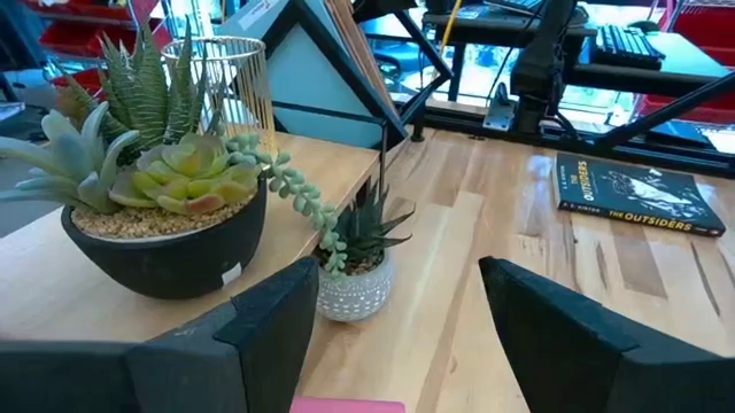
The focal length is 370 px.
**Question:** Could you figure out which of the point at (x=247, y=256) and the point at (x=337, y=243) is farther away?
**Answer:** the point at (x=337, y=243)

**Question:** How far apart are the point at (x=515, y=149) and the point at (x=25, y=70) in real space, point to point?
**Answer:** 439 cm

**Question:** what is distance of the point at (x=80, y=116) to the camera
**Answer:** 18 cm

